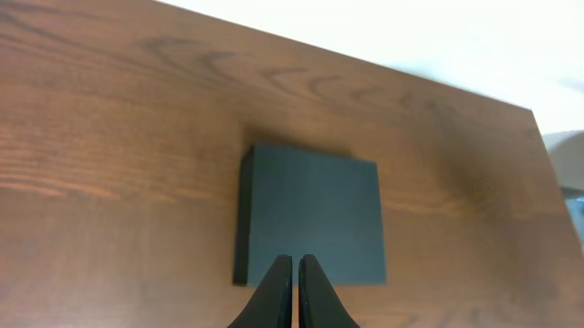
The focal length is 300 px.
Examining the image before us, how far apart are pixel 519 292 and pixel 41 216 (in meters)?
0.862

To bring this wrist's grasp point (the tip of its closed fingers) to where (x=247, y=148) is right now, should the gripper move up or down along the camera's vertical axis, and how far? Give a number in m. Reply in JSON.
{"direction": "up", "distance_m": 0.061}

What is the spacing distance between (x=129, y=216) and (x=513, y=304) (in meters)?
0.744

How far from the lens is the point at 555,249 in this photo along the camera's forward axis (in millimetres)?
732

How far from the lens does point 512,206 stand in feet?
2.365

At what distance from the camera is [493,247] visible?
2.116 ft

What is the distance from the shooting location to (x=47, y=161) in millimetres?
368

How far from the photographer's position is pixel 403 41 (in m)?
0.640

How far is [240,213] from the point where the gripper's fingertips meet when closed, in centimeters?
34.4

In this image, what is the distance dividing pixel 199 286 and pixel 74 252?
153 mm

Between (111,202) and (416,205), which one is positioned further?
(416,205)

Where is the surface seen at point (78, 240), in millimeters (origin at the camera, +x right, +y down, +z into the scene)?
(-261, 91, 354)

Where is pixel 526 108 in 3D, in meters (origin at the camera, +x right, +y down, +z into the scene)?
(0.729, -0.175, 0.917)

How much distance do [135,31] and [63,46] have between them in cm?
10.3

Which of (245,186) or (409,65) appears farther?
(409,65)

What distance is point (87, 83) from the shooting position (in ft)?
1.372

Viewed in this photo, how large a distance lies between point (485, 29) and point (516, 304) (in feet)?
1.921

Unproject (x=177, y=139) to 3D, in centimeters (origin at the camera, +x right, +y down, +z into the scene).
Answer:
(-17.5, -3.7, 44.4)

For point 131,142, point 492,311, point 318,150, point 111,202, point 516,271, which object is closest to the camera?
point 111,202

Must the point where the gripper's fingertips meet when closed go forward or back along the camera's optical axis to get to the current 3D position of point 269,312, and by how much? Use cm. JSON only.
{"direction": "back", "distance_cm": 3.6}

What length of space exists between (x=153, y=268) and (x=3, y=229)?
0.166 metres

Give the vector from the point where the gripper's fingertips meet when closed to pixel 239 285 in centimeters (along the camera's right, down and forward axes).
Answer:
(-7.4, 13.2, 30.9)

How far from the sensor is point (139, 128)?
42.6 centimetres

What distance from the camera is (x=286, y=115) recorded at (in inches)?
21.22

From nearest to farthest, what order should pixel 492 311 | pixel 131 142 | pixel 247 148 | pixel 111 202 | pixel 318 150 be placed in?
pixel 111 202 → pixel 131 142 → pixel 247 148 → pixel 318 150 → pixel 492 311

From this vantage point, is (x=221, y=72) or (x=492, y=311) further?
(x=492, y=311)

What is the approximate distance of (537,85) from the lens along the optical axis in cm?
81.2
